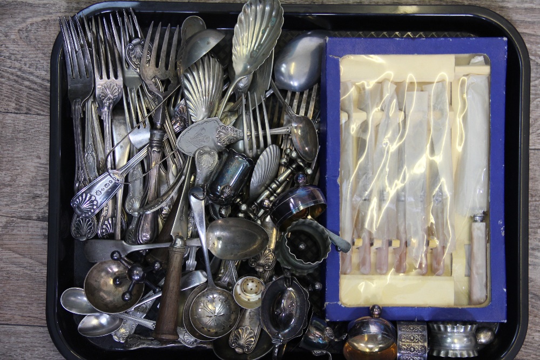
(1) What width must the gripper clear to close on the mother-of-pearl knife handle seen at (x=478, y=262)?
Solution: 14 mm
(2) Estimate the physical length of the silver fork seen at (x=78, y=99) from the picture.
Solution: 208 mm
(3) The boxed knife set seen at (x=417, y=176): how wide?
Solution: 159 mm
